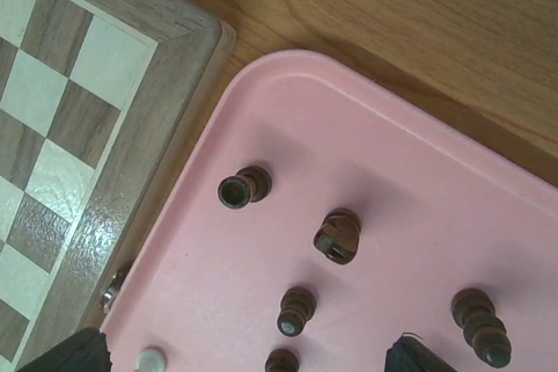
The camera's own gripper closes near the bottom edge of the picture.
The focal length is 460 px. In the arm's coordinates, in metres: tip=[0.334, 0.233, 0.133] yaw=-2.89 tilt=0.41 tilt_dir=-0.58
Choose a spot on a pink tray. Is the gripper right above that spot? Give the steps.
Pink tray: pixel (455, 218)
Where the gripper would land: (311, 255)
Error right in the image: about 0.054 m
Error up in the image: about 0.011 m
Image right, in the arm's axes = (cos(yaw), sin(yaw)) = (cos(-2.89), sin(-2.89)) = (-0.969, -0.249)
Image up, in the arm's axes = (-sin(yaw), cos(yaw)) = (0.249, -0.969)
Move = error right * image right + error up * image up = 0.054 * (-0.969, -0.249) + 0.011 * (0.249, -0.969) = (-0.050, -0.024) m
Goal = tip + move = (0.334, 0.233) + (-0.050, -0.024) = (0.284, 0.209) m
Length of the move = sqrt((-0.050)^2 + (-0.024)^2) = 0.055 m
Lined up (within 0.02 m)? 0.055 >= 0.02, so no
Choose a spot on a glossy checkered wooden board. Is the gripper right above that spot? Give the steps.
Glossy checkered wooden board: pixel (9, 79)
Where the gripper would land: (311, 255)
Error right in the image: about -0.146 m
Error up in the image: about 0.070 m
Image right, in the arm's axes = (cos(yaw), sin(yaw)) = (cos(-2.89), sin(-2.89)) = (-0.969, -0.249)
Image up, in the arm's axes = (-sin(yaw), cos(yaw)) = (0.249, -0.969)
Move = error right * image right + error up * image up = -0.146 * (-0.969, -0.249) + 0.070 * (0.249, -0.969) = (0.159, -0.031) m
Goal = tip + move = (0.334, 0.233) + (0.159, -0.031) = (0.493, 0.202) m
Length of the move = sqrt(0.159^2 + (-0.031)^2) = 0.162 m
Lined up (within 0.02 m)? 0.162 >= 0.02, so no
